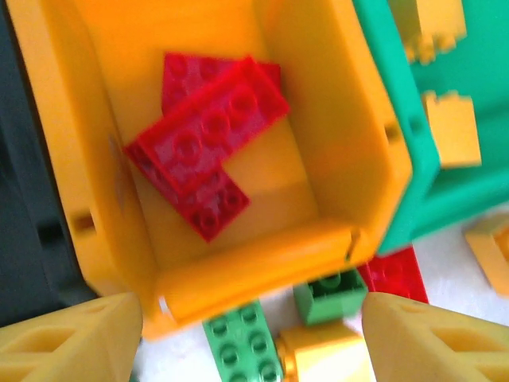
Q1. If the green block @ [242, 348] and the red lego @ [394, 274] got mixed up and traded places, where would the red lego @ [394, 274] sit relative to the green block @ [242, 348] afterward, left or right?
A1. left

Q2. Suppose the red lego @ [394, 274] and a cup placed at the exact middle of the image trade positions. Which way does the cup travel, right or left?
A2. right

